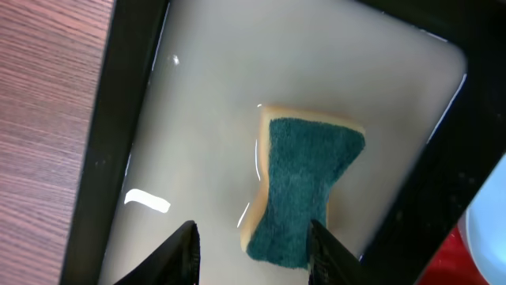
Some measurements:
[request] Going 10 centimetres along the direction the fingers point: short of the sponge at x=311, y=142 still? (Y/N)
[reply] N.
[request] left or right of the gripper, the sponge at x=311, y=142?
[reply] Right.
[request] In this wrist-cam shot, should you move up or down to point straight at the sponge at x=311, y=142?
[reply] Up.
